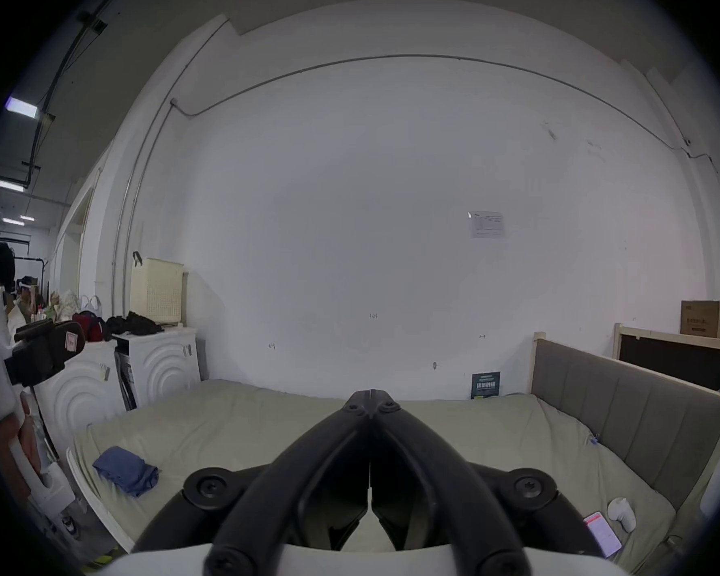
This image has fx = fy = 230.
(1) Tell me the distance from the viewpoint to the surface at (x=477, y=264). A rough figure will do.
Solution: approx. 1.17 metres
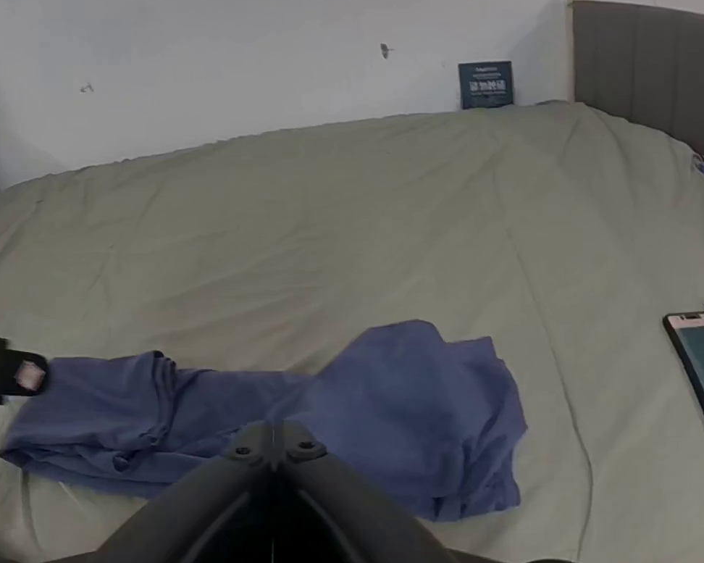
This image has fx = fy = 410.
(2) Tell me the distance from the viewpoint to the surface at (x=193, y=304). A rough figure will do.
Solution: approx. 0.48 metres
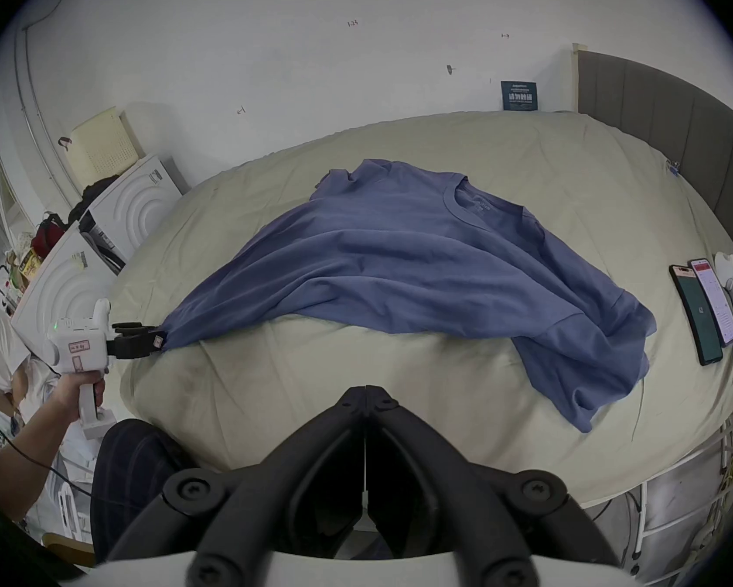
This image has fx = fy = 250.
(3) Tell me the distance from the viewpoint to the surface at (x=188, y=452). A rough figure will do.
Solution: approx. 0.22 metres
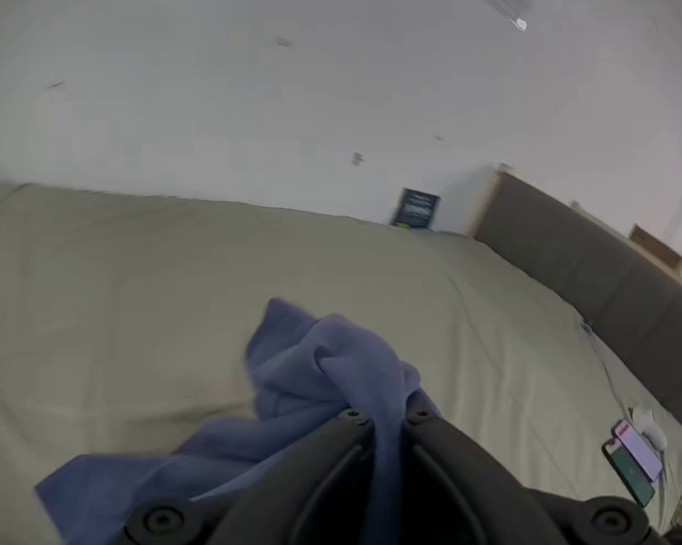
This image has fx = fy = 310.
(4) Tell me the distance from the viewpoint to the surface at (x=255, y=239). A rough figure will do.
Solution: approx. 0.72 metres
